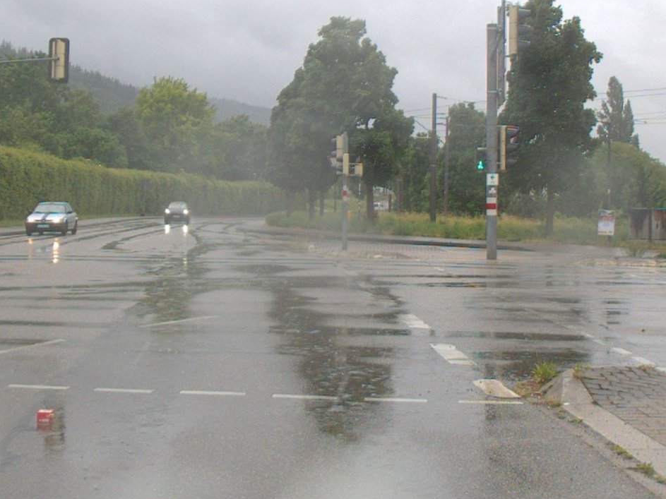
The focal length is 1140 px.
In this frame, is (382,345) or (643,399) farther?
(382,345)

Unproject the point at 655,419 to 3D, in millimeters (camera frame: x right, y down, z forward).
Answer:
(2196, 1100, 8002)

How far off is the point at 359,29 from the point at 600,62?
1279 centimetres

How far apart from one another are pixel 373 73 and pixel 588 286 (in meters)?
32.0

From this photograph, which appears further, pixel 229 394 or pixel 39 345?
pixel 39 345

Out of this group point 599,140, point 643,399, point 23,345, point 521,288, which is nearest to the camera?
point 643,399

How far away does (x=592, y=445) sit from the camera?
23.7 ft

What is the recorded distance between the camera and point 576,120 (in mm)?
44447

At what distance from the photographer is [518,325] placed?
14.1 meters

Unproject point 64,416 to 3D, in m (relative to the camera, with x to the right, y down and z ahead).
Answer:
(-1.83, 1.08, 7.77)

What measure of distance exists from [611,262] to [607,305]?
519 inches

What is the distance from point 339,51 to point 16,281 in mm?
33670

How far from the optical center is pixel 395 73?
5317cm

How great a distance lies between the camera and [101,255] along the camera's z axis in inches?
1157

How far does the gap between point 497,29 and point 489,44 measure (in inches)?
17.7

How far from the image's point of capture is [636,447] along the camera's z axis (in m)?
7.23

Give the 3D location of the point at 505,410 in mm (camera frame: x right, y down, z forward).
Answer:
(1242, 1106, 8429)

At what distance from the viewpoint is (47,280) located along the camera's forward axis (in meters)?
20.2

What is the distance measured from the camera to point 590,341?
12460mm

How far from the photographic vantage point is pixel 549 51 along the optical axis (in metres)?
43.4

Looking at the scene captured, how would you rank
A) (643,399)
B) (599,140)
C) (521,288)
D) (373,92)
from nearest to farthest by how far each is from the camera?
(643,399) → (521,288) → (599,140) → (373,92)

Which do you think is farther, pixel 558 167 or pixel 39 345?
pixel 558 167

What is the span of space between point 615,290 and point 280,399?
40.8 feet
